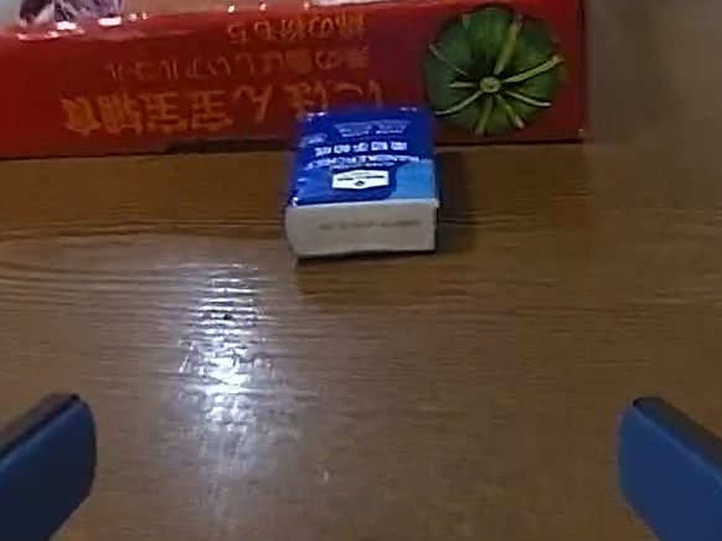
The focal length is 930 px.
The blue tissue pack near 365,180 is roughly 54 mm across.
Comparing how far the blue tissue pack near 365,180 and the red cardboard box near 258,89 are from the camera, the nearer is the blue tissue pack.
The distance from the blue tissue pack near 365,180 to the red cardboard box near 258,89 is 88 mm.
